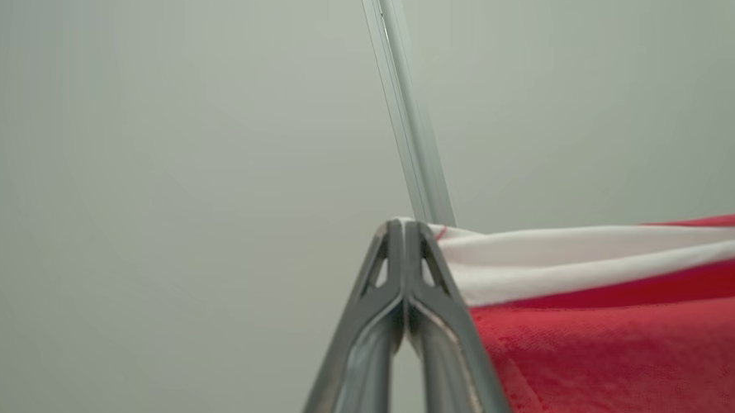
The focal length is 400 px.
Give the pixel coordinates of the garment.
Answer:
(710, 351)

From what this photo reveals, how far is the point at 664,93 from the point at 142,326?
3.430ft

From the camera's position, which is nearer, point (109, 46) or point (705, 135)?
point (109, 46)

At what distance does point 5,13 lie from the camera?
1.821 ft

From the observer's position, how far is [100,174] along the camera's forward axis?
0.566 metres

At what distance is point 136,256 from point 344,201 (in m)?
0.290

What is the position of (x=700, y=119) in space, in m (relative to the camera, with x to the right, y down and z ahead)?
(0.749, -0.197, 0.814)

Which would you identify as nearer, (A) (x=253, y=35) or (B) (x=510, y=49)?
(A) (x=253, y=35)

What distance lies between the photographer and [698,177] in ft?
2.633

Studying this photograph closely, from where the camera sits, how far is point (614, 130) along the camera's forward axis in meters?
0.759

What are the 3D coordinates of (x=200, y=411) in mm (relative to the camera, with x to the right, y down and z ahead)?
(-223, 277, 563)

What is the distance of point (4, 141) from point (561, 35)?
898 mm

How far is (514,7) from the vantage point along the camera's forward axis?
28.54 inches

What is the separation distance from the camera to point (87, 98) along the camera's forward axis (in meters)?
0.571

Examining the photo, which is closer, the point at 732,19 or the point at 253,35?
the point at 253,35

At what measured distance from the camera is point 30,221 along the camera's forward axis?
1.777ft

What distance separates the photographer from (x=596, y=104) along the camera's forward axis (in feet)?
2.471

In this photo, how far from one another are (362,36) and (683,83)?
2.374 ft

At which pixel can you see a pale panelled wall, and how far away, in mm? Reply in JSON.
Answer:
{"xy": [133, 137], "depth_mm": 580}
